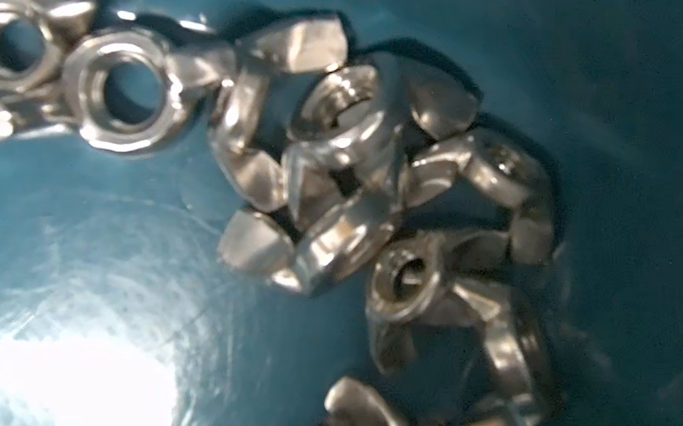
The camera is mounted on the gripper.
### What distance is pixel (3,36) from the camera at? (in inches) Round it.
It's about 3 inches away.

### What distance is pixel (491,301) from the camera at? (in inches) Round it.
It's about 3 inches away.

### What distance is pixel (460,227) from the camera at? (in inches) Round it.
It's about 4 inches away.

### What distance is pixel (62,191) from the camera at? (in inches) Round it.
It's about 4 inches away.

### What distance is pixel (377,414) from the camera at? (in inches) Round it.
It's about 4 inches away.

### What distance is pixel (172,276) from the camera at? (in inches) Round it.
It's about 4 inches away.

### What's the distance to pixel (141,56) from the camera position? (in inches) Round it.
It's 3 inches away.

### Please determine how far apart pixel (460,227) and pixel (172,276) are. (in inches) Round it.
Approximately 2 inches.

